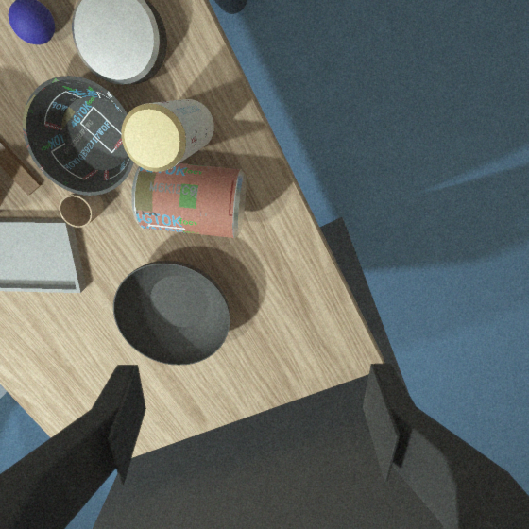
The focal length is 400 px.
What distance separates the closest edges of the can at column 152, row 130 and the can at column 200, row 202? About 1.0 centimeters.
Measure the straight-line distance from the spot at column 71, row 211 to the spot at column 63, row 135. About 8.6 centimeters.
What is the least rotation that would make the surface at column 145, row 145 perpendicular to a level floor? About 90°.
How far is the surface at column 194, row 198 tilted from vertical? About 73°.
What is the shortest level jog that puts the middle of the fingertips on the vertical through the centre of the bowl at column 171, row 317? About 22.1 centimeters.
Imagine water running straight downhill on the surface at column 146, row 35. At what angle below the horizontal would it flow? About 0°.
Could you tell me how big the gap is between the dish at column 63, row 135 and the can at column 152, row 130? About 2.3 centimeters.
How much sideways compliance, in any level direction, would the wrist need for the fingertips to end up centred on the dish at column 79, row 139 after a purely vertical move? About 21.4 centimeters.
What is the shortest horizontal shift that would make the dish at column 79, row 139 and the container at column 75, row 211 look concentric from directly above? About 8.4 centimeters.
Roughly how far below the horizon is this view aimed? About 66°.
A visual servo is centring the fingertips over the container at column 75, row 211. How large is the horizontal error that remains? About 23.9 centimeters.
